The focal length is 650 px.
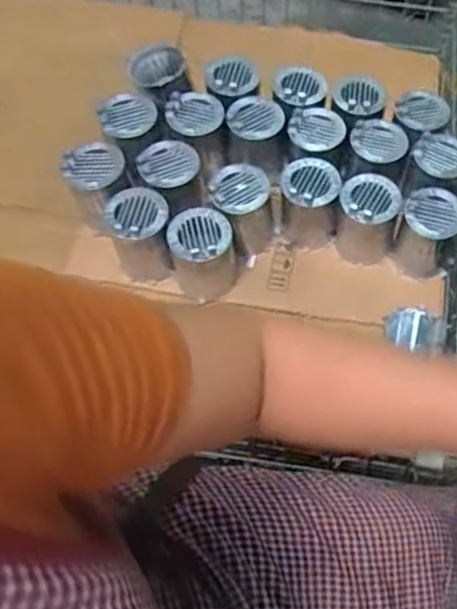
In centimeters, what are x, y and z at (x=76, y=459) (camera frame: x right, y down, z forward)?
(-5.5, 6.0, 25.3)

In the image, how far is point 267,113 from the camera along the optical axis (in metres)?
1.00

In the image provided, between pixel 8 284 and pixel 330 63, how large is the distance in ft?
4.51

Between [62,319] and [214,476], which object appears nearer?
[62,319]

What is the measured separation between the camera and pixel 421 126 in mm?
974

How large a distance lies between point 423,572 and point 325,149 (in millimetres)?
621

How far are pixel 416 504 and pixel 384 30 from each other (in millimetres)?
1403

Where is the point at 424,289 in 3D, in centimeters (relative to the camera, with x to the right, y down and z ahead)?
(31.1, -2.2, 97.8)

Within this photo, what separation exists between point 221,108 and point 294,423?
29.01 inches

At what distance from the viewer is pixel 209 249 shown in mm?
887

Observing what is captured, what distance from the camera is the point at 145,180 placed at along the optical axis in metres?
0.97

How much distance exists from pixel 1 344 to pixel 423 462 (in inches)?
25.25

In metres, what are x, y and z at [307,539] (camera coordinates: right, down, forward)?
(0.073, 0.211, 0.561)

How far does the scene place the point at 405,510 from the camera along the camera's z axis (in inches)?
24.32

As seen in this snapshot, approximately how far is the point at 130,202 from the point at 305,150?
27.0 cm

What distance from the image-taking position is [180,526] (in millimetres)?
519

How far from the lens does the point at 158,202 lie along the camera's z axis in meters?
0.95

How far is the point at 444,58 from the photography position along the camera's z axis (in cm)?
134.2

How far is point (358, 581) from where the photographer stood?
567mm
